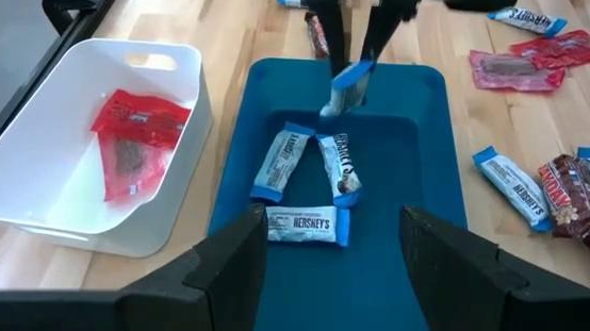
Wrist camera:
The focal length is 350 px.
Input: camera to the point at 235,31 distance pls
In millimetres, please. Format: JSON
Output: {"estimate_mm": 471}
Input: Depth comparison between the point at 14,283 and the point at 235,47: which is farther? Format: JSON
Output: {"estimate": "point at 235,47"}
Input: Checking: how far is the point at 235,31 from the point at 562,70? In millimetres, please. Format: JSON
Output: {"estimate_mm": 412}
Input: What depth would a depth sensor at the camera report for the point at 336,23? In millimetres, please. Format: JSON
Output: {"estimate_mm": 233}
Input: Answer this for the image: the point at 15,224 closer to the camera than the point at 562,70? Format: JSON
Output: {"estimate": true}
